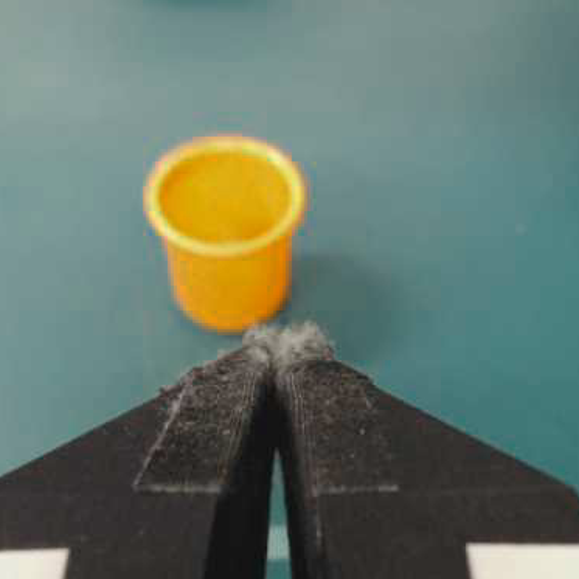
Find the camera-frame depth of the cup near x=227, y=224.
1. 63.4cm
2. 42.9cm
2.
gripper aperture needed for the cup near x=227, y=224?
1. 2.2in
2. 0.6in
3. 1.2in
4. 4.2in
1.
